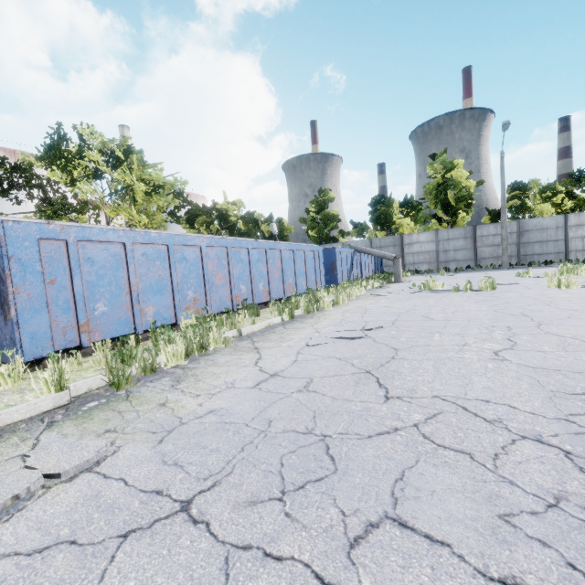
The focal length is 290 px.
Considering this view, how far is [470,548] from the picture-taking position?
125 centimetres

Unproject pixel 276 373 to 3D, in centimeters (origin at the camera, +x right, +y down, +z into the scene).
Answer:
(-20, 99, 360)

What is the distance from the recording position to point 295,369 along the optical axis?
12.1 feet

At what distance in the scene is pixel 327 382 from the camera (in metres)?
3.18

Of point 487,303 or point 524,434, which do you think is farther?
point 487,303

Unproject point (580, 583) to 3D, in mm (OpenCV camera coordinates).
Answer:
(1068, 1078, 1083)

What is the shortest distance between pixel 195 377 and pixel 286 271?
25.9 ft

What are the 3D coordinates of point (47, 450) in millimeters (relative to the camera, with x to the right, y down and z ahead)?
(-1876, 1210, 2244)

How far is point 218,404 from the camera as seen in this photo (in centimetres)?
286

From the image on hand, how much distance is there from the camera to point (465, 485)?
159cm

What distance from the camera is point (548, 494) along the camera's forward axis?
149cm

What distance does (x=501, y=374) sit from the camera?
3016mm

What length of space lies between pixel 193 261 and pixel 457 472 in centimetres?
680

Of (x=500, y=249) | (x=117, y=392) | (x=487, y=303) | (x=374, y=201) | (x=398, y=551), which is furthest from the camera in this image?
(x=374, y=201)

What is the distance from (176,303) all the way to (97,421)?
4254mm

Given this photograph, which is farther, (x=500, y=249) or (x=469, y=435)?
(x=500, y=249)

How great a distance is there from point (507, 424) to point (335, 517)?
1511 mm

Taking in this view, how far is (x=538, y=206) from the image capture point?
989 inches

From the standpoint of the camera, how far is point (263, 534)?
4.58 feet

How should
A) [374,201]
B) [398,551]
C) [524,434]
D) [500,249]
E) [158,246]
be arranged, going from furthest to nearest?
[374,201], [500,249], [158,246], [524,434], [398,551]

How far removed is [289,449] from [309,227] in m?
30.9

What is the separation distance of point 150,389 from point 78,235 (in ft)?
11.0
